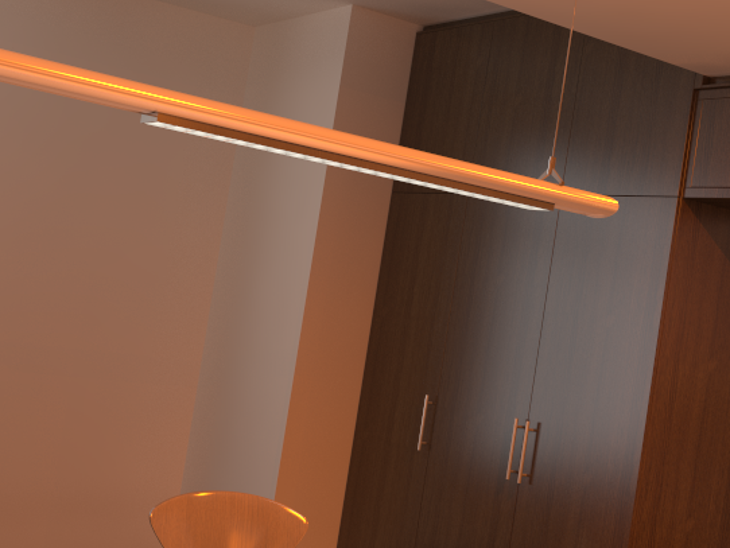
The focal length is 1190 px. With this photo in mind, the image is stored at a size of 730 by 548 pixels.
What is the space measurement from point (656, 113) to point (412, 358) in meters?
1.76

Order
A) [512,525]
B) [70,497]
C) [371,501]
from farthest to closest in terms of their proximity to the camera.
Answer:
[70,497], [371,501], [512,525]

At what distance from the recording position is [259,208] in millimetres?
6341

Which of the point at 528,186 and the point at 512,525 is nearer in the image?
the point at 528,186

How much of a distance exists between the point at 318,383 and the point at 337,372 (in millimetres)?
116

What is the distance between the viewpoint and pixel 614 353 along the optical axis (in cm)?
454

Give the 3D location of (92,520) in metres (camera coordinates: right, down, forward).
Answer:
(-1.44, 1.31, 6.42)

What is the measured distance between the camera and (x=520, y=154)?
17.0ft

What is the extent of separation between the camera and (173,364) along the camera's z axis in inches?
259

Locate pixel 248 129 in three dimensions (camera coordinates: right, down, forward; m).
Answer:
(-0.20, -0.25, 2.07)

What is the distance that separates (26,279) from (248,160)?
1.32m

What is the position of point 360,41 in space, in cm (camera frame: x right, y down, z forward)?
(-2, -115, 586)

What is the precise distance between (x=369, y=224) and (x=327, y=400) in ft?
2.94

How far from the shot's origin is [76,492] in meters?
6.37

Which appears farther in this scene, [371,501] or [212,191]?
[212,191]

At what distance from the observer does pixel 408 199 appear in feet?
19.3

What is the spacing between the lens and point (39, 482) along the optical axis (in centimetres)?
627

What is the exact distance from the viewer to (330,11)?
5.99 metres

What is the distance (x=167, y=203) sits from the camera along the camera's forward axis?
6.52 m

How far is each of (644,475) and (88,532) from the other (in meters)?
3.28

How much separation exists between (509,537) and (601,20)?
2188mm

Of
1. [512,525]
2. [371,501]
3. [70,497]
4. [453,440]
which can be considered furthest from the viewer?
[70,497]

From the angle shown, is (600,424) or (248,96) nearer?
(600,424)
